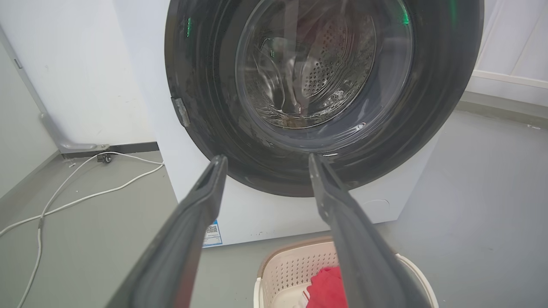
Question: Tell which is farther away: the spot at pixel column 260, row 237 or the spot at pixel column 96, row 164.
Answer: Checking the spot at pixel column 260, row 237 against the spot at pixel column 96, row 164, the farther from the camera turns out to be the spot at pixel column 96, row 164.

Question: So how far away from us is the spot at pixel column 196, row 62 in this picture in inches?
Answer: The distance from the camera to the spot at pixel column 196, row 62 is 12.2 in.

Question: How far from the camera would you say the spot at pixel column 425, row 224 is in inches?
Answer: By my estimate, the spot at pixel column 425, row 224 is 27.4 in from the camera.

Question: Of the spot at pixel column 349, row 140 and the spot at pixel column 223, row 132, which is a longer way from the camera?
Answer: Of the two, the spot at pixel column 349, row 140 and the spot at pixel column 223, row 132, the farther is the spot at pixel column 349, row 140.

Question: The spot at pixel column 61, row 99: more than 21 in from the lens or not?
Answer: yep

